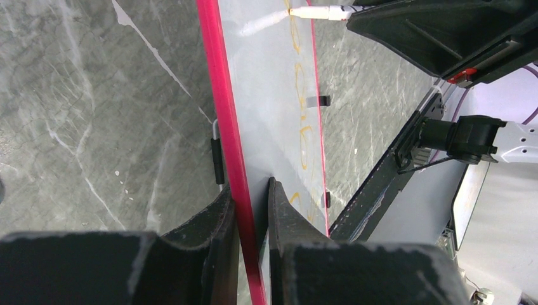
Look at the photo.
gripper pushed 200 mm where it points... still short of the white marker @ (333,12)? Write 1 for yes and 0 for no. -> 0
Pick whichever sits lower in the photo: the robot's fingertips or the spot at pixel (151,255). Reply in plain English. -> The spot at pixel (151,255) is lower in the photo.
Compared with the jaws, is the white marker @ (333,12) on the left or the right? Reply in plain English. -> Measured against the claw, the white marker @ (333,12) lies right.
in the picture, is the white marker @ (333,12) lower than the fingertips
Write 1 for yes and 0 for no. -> 0.
